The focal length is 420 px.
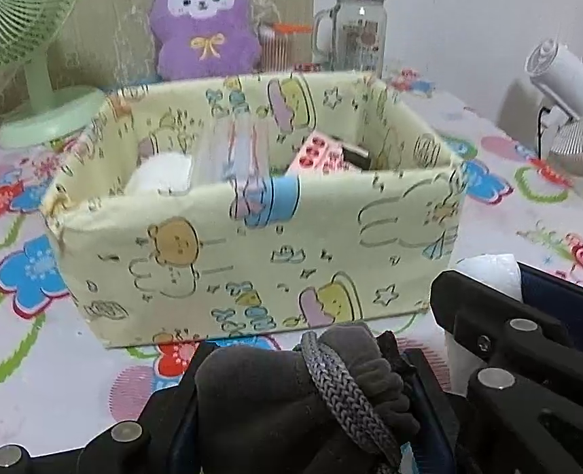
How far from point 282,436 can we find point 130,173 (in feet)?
0.798

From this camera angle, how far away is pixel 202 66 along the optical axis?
0.488 meters

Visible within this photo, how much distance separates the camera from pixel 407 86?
0.565 meters

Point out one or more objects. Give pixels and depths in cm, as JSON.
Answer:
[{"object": "pale yellow cartoon-print fabric bin", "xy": [262, 258], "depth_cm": 18.4}, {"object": "dark grey drawstring pouch", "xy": [289, 442], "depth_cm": 7.7}]

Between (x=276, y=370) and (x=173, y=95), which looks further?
(x=173, y=95)

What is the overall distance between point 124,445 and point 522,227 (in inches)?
12.77

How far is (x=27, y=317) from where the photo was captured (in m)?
0.232

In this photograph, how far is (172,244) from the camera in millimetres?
167

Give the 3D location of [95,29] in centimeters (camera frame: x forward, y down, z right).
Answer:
(53.5, -31.7, -30.3)

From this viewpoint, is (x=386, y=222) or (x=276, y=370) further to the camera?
(x=386, y=222)

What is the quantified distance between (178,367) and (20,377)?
10.0cm

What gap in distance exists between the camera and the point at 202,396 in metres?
0.084

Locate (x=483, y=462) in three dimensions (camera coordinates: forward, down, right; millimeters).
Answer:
(58, 39, 32)

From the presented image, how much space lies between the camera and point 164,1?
1.579 feet

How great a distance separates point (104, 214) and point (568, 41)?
1011 mm

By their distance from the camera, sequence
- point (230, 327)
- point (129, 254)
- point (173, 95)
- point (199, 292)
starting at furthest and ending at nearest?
point (173, 95) → point (230, 327) → point (199, 292) → point (129, 254)

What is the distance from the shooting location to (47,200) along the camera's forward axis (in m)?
0.158

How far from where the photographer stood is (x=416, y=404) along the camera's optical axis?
85 millimetres
